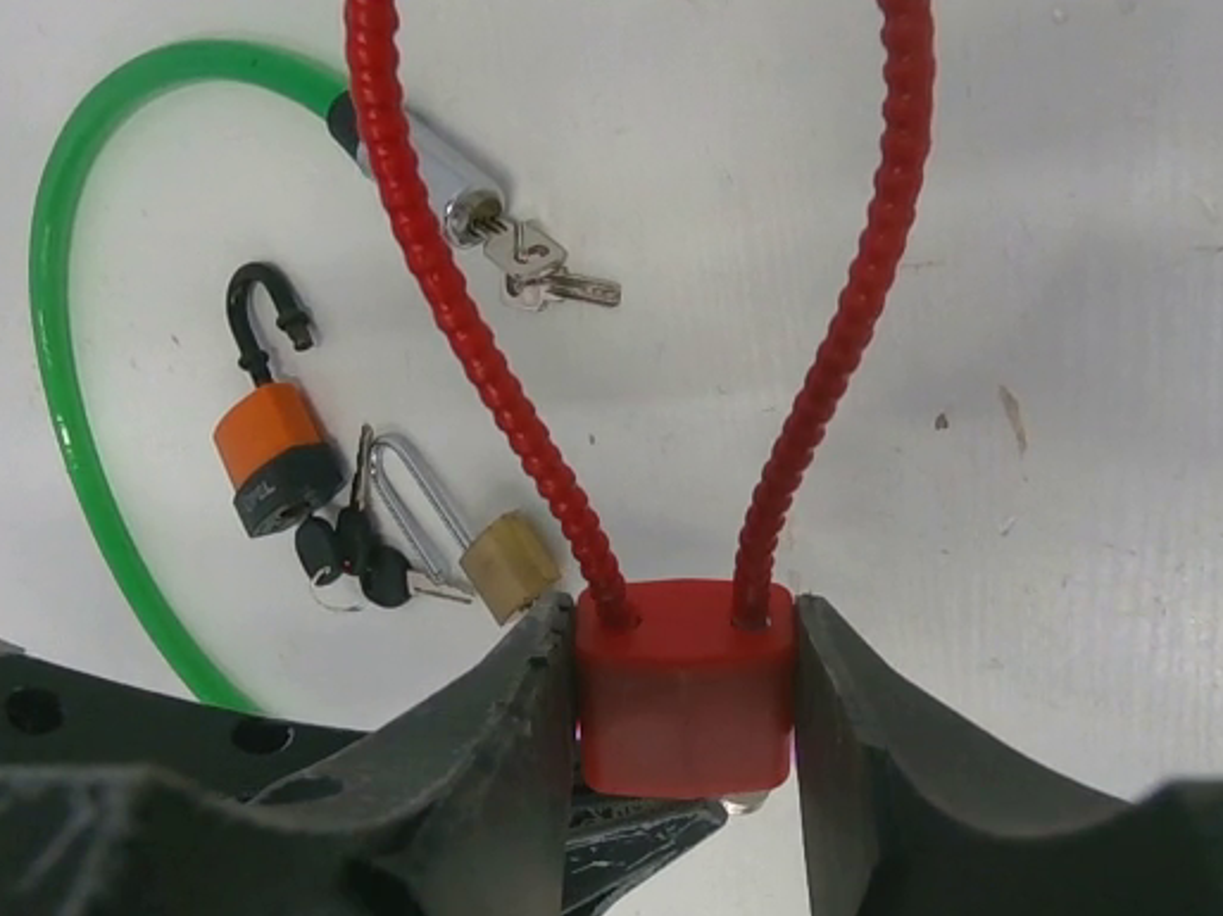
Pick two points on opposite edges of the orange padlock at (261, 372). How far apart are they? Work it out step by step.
Real span ≈ 9.2 cm
Edge pixels: (239, 269), (294, 525)
Span in pixels = √((294 − 239)² + (525 − 269)²) = 262 px
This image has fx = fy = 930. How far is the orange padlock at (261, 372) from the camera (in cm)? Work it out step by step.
Distance from the camera = focal length × real span / span in pixels = 930 × 9.2 / 262 = 32.7 cm
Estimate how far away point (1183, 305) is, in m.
0.186
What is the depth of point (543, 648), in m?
0.117
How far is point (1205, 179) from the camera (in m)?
0.178
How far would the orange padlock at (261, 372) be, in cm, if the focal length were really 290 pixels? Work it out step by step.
Distance from the camera = focal length × real span / span in pixels = 290 × 9.2 / 262 = 10.2 cm
